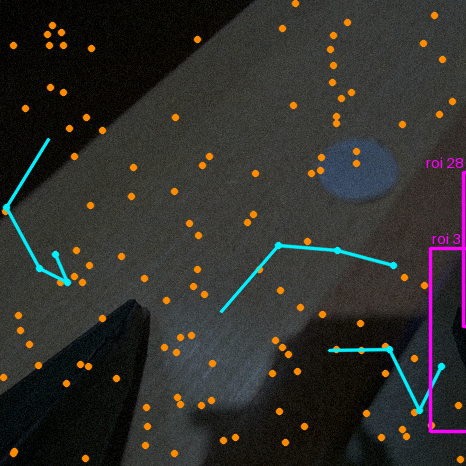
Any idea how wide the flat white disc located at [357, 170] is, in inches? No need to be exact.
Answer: 1
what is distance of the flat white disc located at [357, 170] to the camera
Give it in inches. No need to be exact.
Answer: 5
